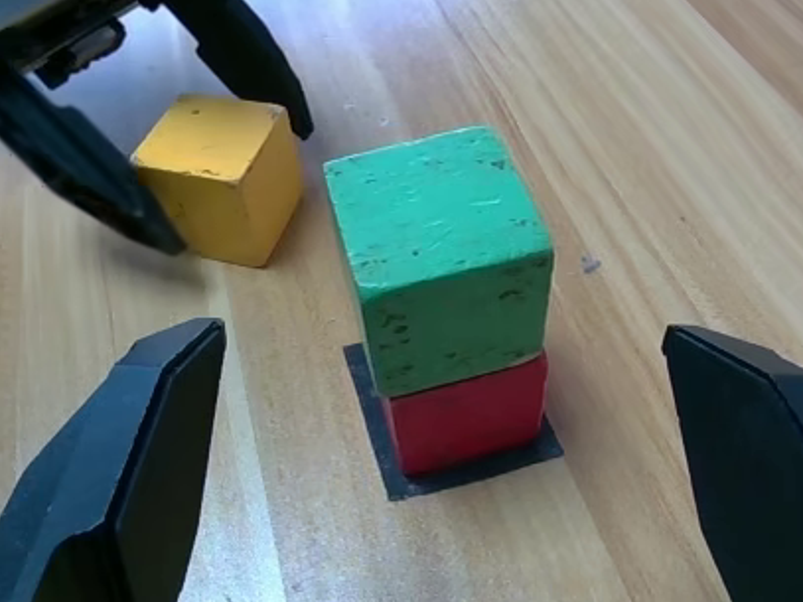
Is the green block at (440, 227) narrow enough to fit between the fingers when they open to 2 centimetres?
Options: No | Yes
No
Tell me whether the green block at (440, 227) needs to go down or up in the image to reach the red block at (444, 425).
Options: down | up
down
